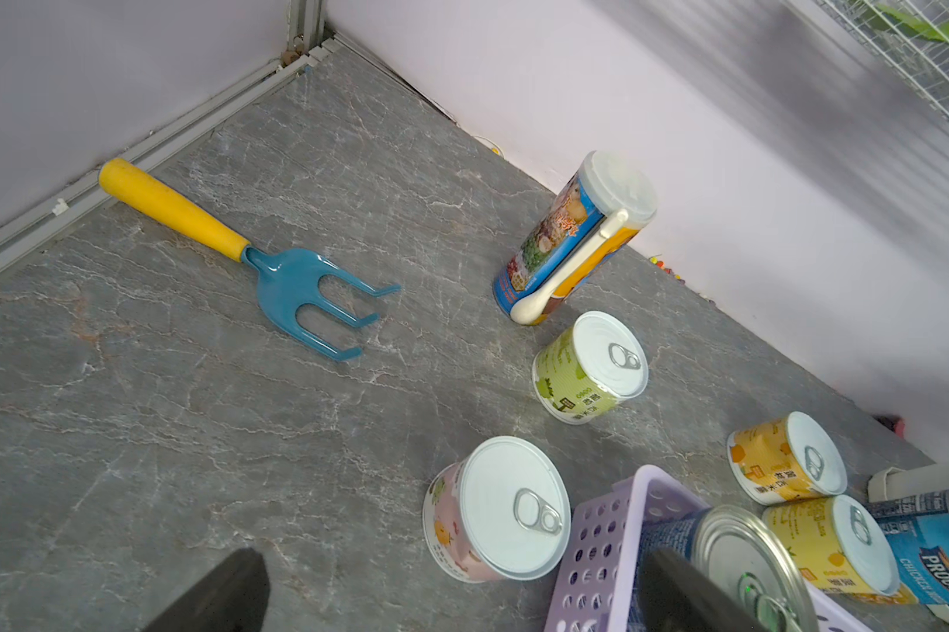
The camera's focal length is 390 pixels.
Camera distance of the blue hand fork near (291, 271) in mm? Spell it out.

three hundred two millimetres

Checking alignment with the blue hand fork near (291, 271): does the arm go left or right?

left

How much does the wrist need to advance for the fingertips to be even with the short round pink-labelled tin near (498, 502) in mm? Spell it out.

one hundred five millimetres

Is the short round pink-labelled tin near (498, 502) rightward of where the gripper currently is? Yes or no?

yes

